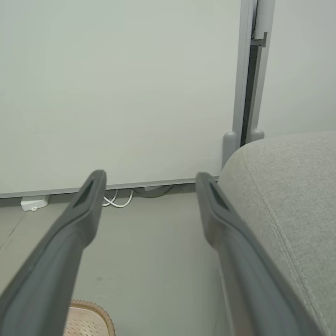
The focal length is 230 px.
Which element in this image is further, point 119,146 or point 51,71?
point 119,146

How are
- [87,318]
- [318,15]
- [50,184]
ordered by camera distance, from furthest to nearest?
[50,184], [318,15], [87,318]

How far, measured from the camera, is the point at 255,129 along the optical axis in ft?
2.279

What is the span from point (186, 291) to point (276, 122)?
0.526m

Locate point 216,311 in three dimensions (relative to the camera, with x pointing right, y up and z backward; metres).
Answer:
(0.105, -0.314, -0.502)

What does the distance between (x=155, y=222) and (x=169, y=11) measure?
0.578 meters

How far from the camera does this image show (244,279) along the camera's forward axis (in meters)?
0.062

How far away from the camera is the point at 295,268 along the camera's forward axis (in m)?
0.220

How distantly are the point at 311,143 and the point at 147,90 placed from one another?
409mm

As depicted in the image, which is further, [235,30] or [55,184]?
[55,184]

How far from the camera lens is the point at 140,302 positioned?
1.716 ft

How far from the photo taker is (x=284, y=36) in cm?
55.4

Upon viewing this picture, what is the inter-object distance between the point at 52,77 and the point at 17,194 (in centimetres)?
46.5

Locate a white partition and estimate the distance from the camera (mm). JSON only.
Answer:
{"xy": [65, 92], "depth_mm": 603}

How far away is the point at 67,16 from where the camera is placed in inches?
19.96

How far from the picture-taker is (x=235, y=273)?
0.065 meters

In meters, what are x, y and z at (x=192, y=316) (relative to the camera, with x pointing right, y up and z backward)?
(0.053, -0.322, -0.493)

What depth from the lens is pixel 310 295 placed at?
19.6 centimetres
